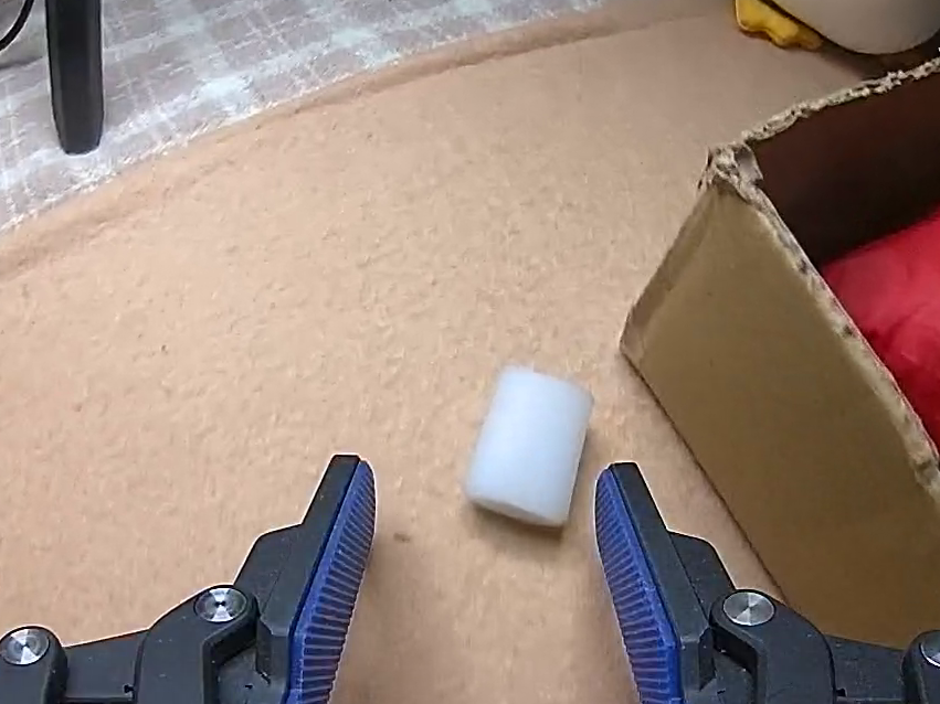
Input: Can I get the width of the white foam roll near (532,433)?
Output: 21 mm
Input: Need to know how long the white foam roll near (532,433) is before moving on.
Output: 30 mm
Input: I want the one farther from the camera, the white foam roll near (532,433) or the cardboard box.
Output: The white foam roll
